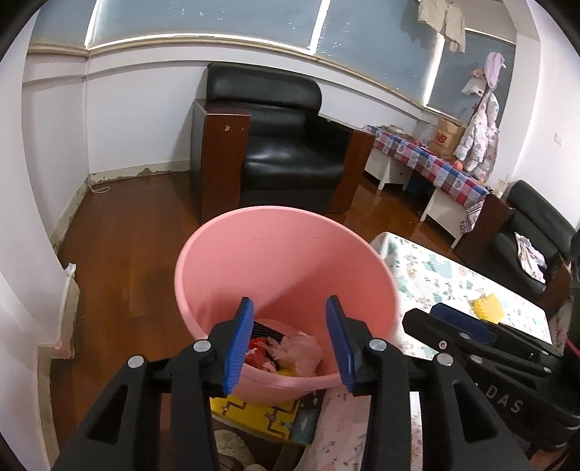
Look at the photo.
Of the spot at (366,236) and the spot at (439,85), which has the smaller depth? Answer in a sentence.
That's the spot at (366,236).

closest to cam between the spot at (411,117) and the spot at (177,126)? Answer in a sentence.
The spot at (177,126) is in front.

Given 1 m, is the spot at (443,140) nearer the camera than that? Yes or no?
no

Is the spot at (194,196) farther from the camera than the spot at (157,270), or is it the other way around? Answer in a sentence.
The spot at (194,196) is farther.

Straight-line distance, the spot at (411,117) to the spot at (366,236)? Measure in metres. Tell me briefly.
Roughly 1.80 m in a straight line.

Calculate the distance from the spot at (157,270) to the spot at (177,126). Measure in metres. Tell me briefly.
Roughly 1.06 m in a straight line.

